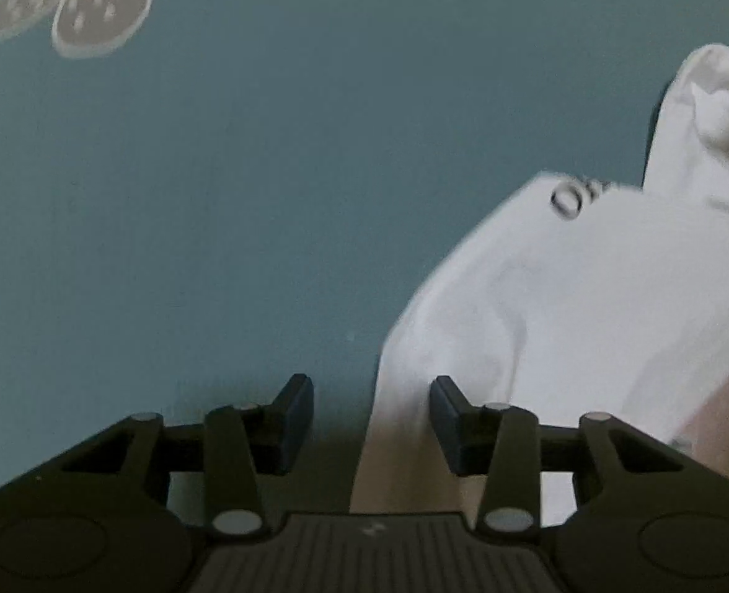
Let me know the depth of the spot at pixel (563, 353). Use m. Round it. About 0.18m.
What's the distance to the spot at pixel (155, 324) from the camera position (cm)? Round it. Roughly 18cm.
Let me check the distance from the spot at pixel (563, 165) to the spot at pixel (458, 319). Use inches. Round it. roughly 4in
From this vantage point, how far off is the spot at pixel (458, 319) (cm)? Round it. Its depth is about 19cm.
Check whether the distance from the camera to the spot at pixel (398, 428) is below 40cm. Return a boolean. true
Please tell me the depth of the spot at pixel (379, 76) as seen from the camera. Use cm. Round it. About 21cm.
